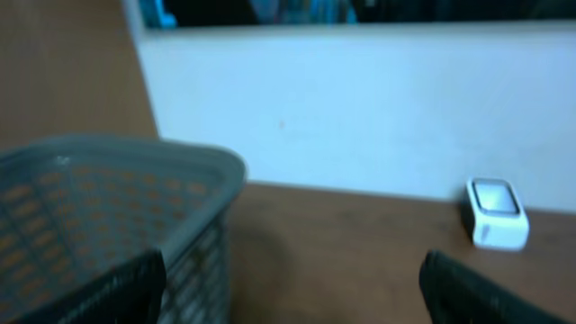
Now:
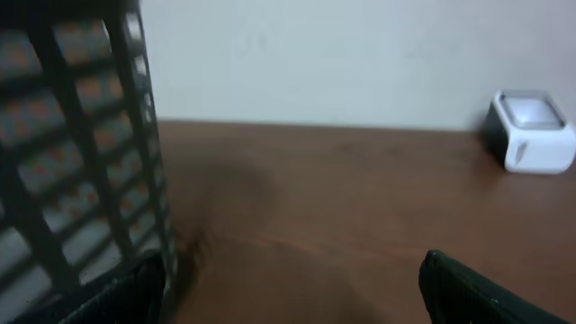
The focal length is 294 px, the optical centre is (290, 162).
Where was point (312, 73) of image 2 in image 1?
[320, 149]
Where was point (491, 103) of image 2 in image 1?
[465, 186]
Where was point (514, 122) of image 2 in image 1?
[480, 207]
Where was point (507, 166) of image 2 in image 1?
[475, 242]
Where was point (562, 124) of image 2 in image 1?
[517, 211]
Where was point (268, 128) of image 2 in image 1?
[283, 191]
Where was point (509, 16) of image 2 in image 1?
[479, 118]
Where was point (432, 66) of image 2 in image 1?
[419, 150]
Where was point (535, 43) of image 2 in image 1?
[500, 138]
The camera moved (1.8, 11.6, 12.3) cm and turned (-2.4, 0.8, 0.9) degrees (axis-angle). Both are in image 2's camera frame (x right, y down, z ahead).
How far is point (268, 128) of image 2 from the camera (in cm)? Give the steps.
Match in image 1: (283, 191)
Lens distortion: small
Corrected for the turn = (283, 191) rotated by (2.4, -0.8, -0.9) degrees = (279, 179)
Disparity in y = 179 - 128 = 51 px
Pixels from centre = 179 - 162 = 17 px
Depth = (focal length · move down - pixels from centre · move ahead) / disparity = (294 · 11.6 - 17 · 12.3) / 51 = (3410.4 - 209.1) / 51 = 3201.3 / 51 = 62.8 cm
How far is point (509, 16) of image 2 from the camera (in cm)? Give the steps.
Match in image 1: (479, 118)
Lens distortion: small
Corrected for the turn = (479, 118) rotated by (2.4, -0.8, -0.9) degrees = (474, 103)
Disparity in y = 103 - 16 = 87 px
Pixels from centre = 103 - 162 = -59 px
Depth = (focal length · move down - pixels from centre · move ahead) / disparity = (294 · 11.6 - (-59) · 12.3) / 87 = (3410.4 - (-725.7)) / 87 = 4136.1 / 87 = 47.5 cm
